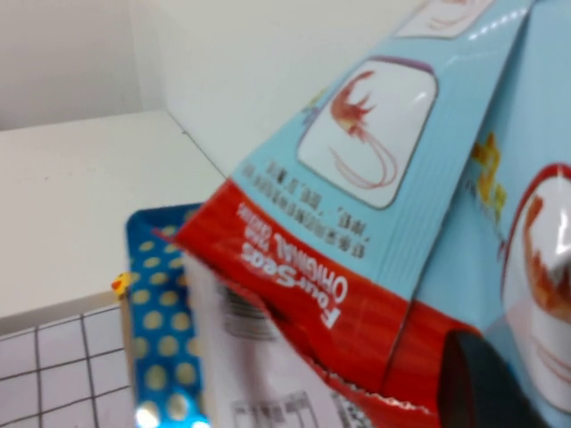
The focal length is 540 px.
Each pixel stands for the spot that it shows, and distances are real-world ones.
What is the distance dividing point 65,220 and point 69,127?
343 millimetres

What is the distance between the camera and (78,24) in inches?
37.94

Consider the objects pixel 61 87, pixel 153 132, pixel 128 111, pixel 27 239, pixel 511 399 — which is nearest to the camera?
pixel 511 399

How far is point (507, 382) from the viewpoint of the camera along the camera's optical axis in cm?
9.3

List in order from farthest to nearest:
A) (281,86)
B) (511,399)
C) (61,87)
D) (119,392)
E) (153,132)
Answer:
(61,87) > (153,132) > (281,86) > (119,392) > (511,399)

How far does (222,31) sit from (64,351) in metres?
0.400

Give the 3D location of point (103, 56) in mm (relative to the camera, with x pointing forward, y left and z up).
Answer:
(1012, 335, 315)

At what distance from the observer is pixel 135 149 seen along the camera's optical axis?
0.848 m

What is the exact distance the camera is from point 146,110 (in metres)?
1.077

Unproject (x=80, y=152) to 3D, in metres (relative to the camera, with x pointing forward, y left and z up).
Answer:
(0.837, 0.312, 0.113)

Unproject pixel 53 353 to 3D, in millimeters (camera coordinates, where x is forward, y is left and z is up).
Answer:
(467, 196, -109)

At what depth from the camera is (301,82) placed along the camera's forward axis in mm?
505

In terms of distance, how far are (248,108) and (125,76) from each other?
20.38 inches

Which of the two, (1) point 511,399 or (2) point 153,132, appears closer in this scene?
(1) point 511,399

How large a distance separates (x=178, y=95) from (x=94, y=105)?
0.261m

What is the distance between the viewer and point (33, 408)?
41.9cm

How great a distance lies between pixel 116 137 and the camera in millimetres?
890

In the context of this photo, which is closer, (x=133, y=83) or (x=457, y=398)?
(x=457, y=398)

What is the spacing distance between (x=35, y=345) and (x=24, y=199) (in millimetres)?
295

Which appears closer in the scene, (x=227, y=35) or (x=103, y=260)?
(x=103, y=260)

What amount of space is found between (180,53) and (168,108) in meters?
0.153

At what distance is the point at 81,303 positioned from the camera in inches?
20.59

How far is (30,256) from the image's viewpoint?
0.588 metres
